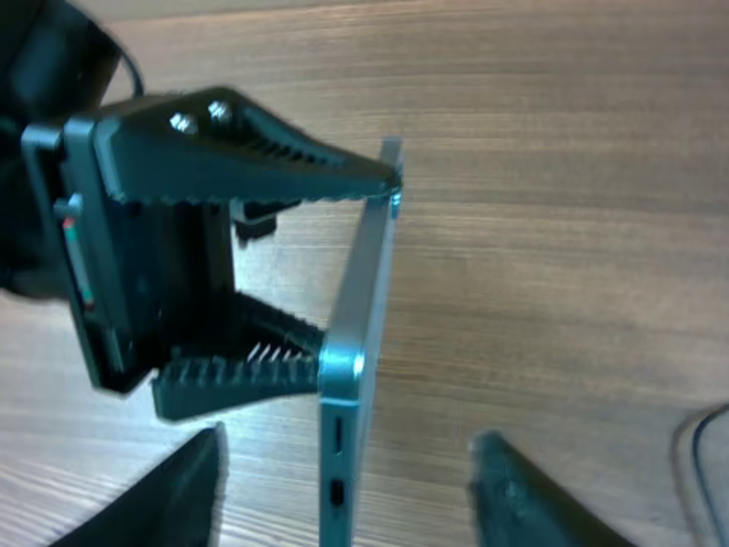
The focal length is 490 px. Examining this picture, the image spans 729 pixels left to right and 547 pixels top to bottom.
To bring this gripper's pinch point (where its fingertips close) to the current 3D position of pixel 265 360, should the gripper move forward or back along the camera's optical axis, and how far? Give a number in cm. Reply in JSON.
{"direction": "forward", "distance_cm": 9.0}

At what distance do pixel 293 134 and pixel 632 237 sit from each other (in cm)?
33.9

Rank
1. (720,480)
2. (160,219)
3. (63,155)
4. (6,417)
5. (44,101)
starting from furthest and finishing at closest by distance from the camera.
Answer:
(6,417), (720,480), (44,101), (160,219), (63,155)

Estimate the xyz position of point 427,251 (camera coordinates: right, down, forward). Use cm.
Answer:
(5.5, -1.9, 43.3)

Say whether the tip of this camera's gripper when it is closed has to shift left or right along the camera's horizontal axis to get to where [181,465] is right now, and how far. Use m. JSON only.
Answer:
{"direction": "left", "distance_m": 0.025}

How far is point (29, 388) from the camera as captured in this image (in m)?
0.464

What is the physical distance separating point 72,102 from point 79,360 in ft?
1.079

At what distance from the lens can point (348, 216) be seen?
45.8 centimetres

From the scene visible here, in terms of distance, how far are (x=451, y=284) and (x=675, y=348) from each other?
0.172 m

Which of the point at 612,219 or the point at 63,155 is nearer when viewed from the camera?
the point at 63,155

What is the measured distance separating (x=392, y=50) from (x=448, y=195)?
0.576ft

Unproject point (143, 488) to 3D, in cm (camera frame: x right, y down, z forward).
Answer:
(-3.1, 3.0, 6.7)

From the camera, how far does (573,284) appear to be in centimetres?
40.1

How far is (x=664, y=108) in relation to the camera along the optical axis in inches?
17.03

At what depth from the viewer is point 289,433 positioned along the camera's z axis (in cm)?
40.6

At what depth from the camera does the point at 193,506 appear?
7.6 centimetres

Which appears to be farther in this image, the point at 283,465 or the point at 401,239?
the point at 401,239

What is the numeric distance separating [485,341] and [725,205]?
0.220m

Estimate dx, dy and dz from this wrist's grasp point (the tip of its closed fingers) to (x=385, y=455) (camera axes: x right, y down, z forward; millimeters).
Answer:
(19, 108, 292)

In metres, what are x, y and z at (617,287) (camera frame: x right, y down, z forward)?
(0.200, 0.011, 0.394)

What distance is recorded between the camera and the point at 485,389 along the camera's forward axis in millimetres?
389

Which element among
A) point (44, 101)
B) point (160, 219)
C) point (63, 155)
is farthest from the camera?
point (44, 101)

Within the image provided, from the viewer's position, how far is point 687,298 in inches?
15.06

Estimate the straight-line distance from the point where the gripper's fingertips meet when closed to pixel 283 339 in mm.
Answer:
114

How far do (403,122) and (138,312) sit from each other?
1.213 feet

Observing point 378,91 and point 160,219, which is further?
point 378,91

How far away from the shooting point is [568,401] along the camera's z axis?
0.375 metres
